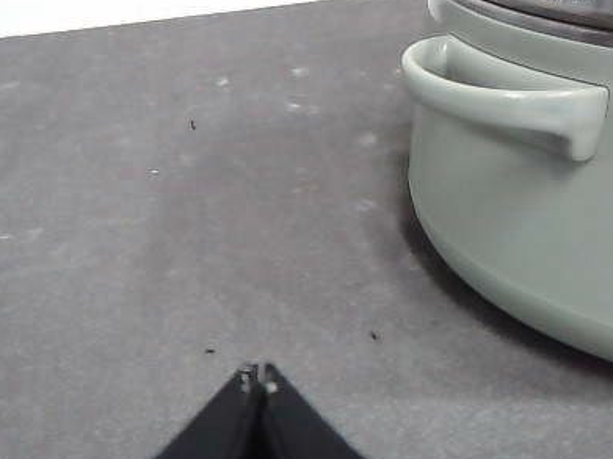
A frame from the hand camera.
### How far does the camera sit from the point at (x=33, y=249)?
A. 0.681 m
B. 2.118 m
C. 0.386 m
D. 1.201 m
C. 0.386 m

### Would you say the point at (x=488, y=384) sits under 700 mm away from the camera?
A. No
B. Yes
B. Yes

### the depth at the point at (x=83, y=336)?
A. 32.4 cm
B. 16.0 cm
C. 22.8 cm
A. 32.4 cm

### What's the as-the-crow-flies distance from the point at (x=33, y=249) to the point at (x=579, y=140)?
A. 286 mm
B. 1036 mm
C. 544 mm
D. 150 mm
A. 286 mm

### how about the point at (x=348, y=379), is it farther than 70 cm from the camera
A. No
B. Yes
A. No

